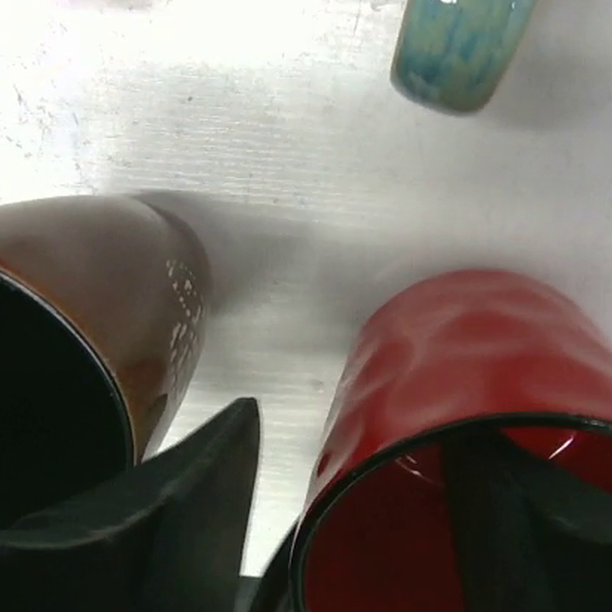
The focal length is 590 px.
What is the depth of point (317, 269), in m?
0.18
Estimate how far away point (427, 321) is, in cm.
13.9
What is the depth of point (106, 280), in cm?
10.7
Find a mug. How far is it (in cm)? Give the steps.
Position in the image: (462, 28)
Edge pixels: (401, 23), (512, 52)
Apparent size = √((512 − 401)² + (52 − 23)²) = 115 px
True size ≈ 1.7 cm
Depth = focal length × true size ÷ apparent size = 590 × 1.7 ÷ 115 = 8.7 cm
